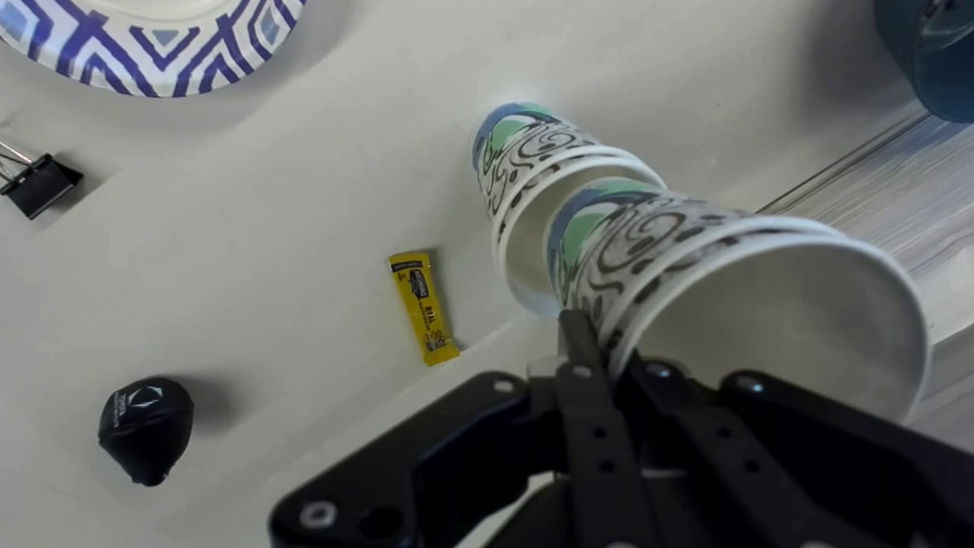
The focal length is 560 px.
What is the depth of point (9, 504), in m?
0.427
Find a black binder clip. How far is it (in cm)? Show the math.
Pixel: (46, 180)
Opposite edges: (15, 204), (44, 154)
Size in pixels = sqrt((44 - 15)^2 + (204 - 154)^2) = 58 px
True size ≈ 3.2 cm
Distance from the camera = focal length * true size / size in pixels = 560 * 3.2 / 58 = 30.9 cm
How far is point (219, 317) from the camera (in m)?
0.380
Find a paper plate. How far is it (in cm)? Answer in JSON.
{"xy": [154, 48], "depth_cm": 26.4}
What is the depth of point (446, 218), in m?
0.382
